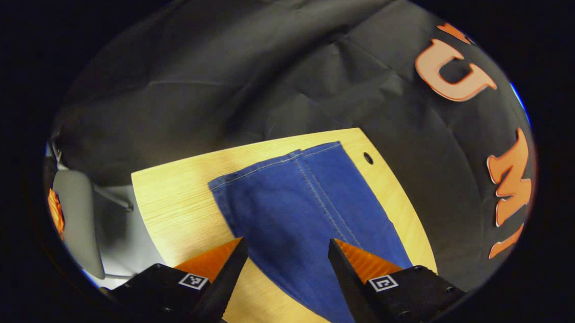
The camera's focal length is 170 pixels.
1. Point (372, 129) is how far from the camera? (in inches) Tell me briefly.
Looks like 26.0 inches.
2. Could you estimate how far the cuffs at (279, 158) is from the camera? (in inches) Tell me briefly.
I'd say 12.3 inches.
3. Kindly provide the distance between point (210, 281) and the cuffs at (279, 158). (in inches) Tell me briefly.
They're about 10.5 inches apart.
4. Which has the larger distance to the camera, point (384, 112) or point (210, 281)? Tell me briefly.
Probably point (384, 112).
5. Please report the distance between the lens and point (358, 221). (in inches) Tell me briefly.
Roughly 12.5 inches.
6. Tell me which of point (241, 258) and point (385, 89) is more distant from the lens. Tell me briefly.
Farther: point (385, 89)
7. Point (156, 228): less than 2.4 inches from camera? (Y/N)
N
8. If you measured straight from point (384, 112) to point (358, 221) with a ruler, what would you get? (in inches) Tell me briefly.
Approximately 21.1 inches.
